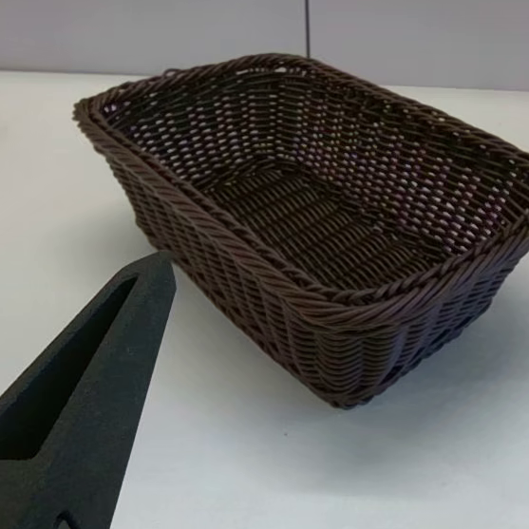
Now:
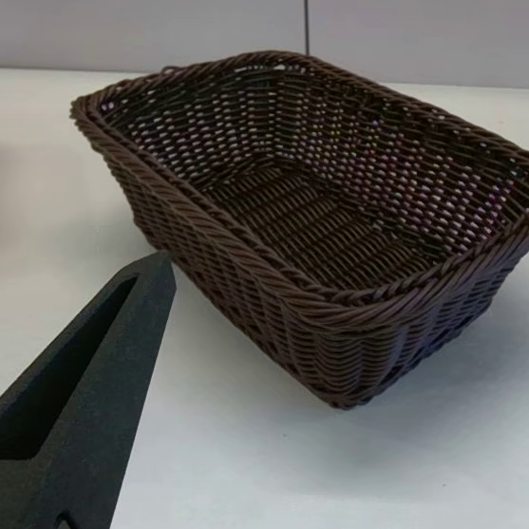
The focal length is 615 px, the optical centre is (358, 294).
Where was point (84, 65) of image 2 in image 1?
[88, 67]
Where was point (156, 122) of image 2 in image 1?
[158, 125]
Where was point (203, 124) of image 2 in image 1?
[205, 126]
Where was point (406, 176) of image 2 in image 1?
[407, 177]
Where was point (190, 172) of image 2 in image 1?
[192, 174]
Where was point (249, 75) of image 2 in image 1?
[250, 78]
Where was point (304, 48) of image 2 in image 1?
[305, 51]
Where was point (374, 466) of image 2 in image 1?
[374, 465]
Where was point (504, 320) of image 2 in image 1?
[504, 320]
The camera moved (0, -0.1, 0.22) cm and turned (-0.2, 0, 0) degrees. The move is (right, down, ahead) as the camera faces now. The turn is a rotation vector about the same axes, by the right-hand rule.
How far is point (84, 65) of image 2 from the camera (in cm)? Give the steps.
Match in image 1: (88, 67)
Lens distortion: small
Without the rotation = (88, 67) rotated by (0.2, 0, 0) degrees = (88, 65)
Disparity in x = 88 - 84 = 4 px, too small to triangulate
Depth ≈ 67.9 cm
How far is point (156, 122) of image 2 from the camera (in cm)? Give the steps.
Match in image 1: (158, 125)
Lens distortion: small
Without the rotation = (158, 125) rotated by (0.2, 0, 0) degrees = (158, 123)
Disparity in x = 158 - 156 = 2 px, too small to triangulate
Depth ≈ 42.7 cm
